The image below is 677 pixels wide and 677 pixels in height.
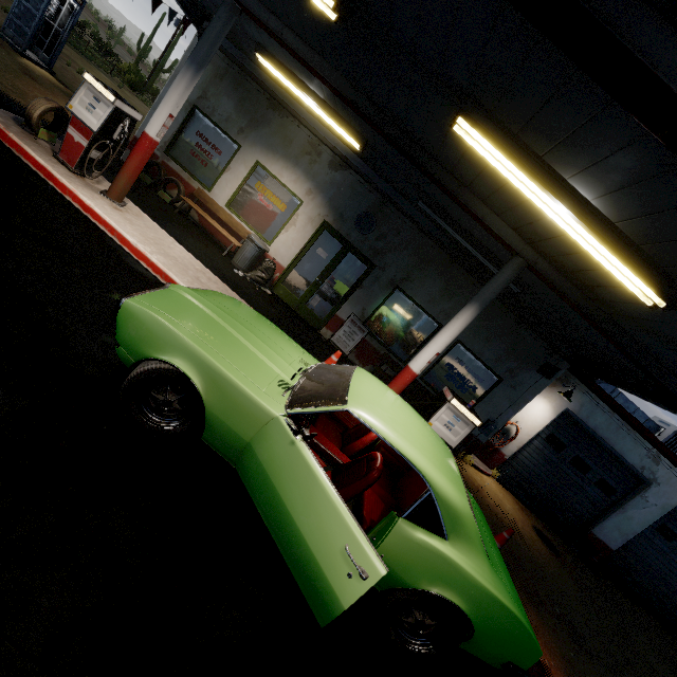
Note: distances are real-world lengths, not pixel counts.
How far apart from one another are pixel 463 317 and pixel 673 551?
12.4 m

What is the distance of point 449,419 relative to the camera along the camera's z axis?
5832 millimetres

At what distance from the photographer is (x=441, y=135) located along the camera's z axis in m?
4.51

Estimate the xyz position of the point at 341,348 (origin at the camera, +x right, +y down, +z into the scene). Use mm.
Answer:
(75, 285, 9602)

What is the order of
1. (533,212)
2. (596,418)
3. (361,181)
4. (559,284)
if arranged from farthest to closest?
(596,418)
(361,181)
(559,284)
(533,212)

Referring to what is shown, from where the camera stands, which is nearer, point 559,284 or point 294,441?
point 294,441

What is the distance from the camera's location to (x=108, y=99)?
5562 mm

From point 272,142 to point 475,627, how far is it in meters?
10.5

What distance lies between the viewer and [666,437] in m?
11.0

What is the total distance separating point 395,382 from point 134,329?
428 cm

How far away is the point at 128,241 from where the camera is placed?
555 cm

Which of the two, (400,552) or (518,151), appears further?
(518,151)

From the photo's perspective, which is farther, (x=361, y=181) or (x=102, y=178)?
(x=361, y=181)

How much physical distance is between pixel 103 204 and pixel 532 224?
689 cm

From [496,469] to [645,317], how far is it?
810 cm

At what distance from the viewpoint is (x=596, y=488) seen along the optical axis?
1085 centimetres

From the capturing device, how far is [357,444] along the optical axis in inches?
160

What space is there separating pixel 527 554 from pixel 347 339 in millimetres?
6538

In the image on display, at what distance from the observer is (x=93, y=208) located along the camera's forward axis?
5.53 m

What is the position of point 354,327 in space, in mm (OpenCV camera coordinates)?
(459, -311, 9477)

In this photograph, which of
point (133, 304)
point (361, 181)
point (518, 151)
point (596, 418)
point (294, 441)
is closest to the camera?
point (294, 441)

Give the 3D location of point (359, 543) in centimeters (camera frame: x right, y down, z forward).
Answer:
(14, 143, 237)

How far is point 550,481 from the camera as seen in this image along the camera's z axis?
11.0 metres
